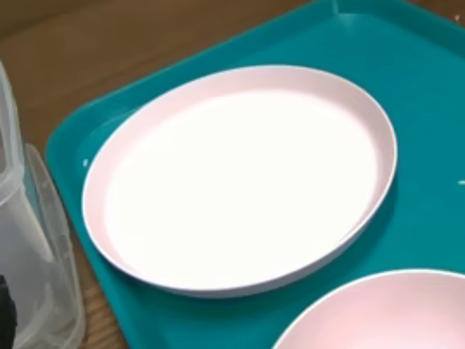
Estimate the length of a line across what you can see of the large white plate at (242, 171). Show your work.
Real size: about 18.3 cm
Edges: (88, 232), (391, 131)
Size in pixels = sqrt((391 - 88)^2 + (232 - 131)^2) = 319 px
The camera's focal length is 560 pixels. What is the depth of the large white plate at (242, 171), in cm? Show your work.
Depth = focal length * real size / size in pixels = 560 * 18.3 / 319 = 32.1 cm
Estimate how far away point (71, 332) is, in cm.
27.2
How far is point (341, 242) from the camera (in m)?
0.274
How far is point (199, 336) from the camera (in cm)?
26.6
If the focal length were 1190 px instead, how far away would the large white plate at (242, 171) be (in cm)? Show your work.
Depth = focal length * real size / size in pixels = 1190 * 18.3 / 319 = 68.3 cm
